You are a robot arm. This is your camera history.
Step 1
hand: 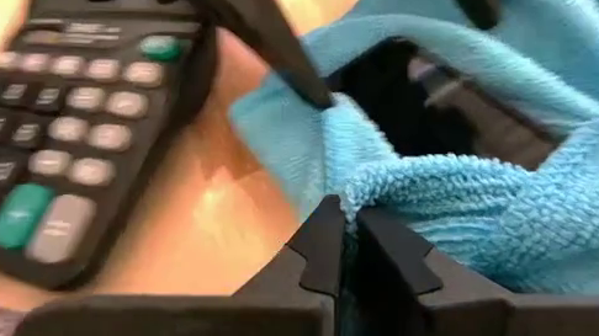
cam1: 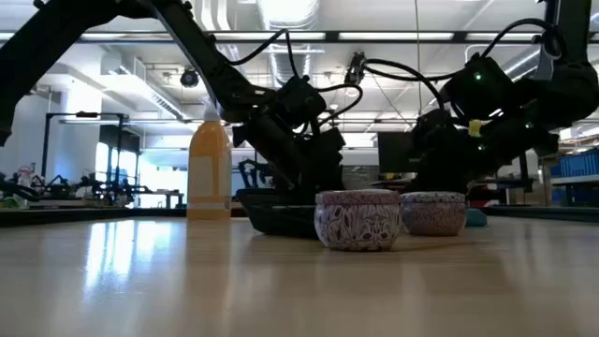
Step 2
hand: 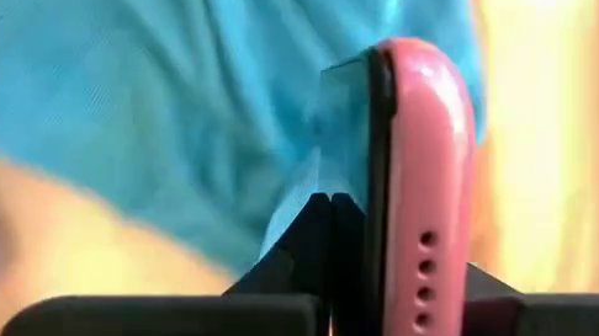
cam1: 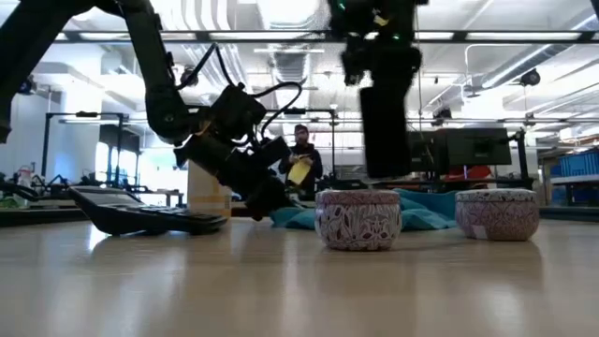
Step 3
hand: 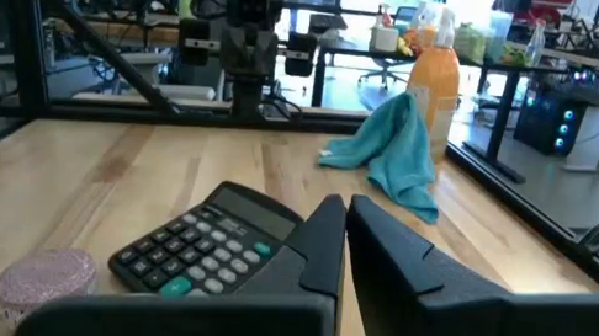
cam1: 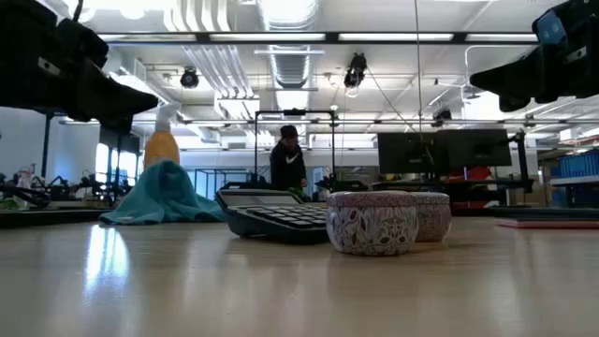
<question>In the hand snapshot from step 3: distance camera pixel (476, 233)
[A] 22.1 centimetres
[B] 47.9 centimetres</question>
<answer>[B] 47.9 centimetres</answer>
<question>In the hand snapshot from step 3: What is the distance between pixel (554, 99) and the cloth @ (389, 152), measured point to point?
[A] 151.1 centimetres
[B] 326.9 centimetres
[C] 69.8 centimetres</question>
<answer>[B] 326.9 centimetres</answer>
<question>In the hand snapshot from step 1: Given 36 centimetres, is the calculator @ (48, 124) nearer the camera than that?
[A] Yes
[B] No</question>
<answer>[A] Yes</answer>
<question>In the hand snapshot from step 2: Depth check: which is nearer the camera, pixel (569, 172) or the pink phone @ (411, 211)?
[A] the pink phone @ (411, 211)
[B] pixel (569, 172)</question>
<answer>[A] the pink phone @ (411, 211)</answer>
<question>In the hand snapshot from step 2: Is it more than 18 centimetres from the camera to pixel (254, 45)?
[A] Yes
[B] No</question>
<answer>[A] Yes</answer>
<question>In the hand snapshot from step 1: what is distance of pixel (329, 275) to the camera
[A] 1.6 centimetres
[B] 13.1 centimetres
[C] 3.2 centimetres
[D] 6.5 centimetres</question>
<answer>[D] 6.5 centimetres</answer>
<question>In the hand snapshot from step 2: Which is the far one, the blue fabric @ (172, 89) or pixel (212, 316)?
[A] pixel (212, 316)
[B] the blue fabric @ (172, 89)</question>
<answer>[B] the blue fabric @ (172, 89)</answer>
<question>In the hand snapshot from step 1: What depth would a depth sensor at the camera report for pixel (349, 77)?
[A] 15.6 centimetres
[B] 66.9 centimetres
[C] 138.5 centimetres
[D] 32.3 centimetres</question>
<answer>[A] 15.6 centimetres</answer>
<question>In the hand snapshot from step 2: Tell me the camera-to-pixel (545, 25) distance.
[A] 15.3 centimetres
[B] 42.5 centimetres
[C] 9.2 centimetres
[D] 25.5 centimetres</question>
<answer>[D] 25.5 centimetres</answer>
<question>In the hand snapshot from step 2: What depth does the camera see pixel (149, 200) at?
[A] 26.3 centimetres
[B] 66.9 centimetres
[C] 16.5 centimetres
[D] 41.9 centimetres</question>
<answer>[A] 26.3 centimetres</answer>
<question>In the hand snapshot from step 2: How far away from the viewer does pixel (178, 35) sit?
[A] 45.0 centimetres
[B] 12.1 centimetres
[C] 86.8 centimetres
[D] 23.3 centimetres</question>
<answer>[D] 23.3 centimetres</answer>
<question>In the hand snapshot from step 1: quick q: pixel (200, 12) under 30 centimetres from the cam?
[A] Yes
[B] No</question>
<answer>[A] Yes</answer>
